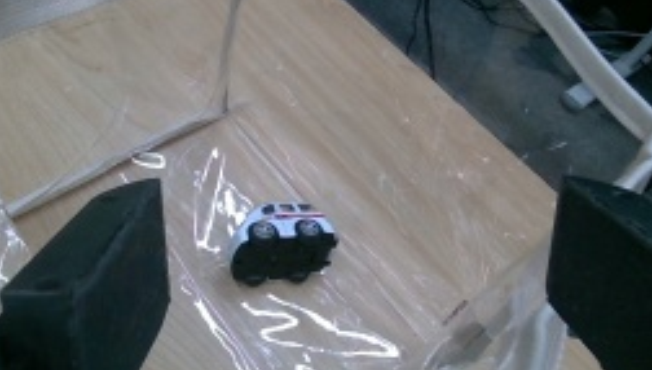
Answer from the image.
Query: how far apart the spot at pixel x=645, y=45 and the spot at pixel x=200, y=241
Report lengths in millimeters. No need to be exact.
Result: Around 2362 mm
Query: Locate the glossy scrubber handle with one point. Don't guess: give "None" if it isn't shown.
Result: None
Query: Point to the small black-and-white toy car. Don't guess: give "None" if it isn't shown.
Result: x=280, y=241
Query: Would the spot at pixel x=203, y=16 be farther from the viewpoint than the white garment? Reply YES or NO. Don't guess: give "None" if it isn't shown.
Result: None
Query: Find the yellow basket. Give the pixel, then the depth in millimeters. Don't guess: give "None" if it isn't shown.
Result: None
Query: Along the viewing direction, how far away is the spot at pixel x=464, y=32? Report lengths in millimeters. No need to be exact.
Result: Around 2190 mm
